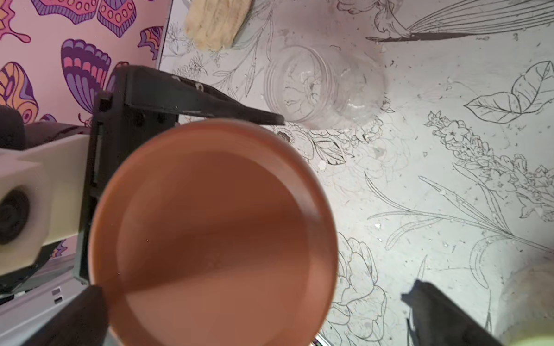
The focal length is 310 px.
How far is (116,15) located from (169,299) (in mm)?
618

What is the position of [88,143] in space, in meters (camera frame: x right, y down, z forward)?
(-0.103, -0.015, 0.163)

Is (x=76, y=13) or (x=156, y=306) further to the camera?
(x=76, y=13)

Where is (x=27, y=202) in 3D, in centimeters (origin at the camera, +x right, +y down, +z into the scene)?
(-9.0, 1.0, 10.9)

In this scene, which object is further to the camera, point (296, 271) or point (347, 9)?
point (347, 9)

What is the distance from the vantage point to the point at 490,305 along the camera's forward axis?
0.311m

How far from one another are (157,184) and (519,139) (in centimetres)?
30.5

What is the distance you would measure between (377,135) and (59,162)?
29.9 centimetres

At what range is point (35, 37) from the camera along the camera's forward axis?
47.8 cm

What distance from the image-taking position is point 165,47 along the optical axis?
57.0 centimetres

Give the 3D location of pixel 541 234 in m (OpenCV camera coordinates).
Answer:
(0.216, 0.044, 0.281)

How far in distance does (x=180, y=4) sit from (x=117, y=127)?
0.468 metres

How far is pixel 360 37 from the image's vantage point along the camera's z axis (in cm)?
34.6

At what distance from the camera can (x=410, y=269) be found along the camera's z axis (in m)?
0.348

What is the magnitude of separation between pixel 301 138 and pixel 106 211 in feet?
1.078

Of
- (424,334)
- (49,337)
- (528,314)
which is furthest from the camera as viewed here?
(528,314)

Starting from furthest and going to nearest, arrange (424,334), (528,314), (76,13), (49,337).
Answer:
(76,13) → (528,314) → (424,334) → (49,337)

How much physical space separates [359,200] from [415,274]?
8.7 cm

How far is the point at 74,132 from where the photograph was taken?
196mm

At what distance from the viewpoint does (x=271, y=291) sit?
10.4cm

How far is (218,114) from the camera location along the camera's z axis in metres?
0.147

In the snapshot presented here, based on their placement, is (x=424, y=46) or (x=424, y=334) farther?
(x=424, y=46)

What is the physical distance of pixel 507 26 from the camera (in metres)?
0.270
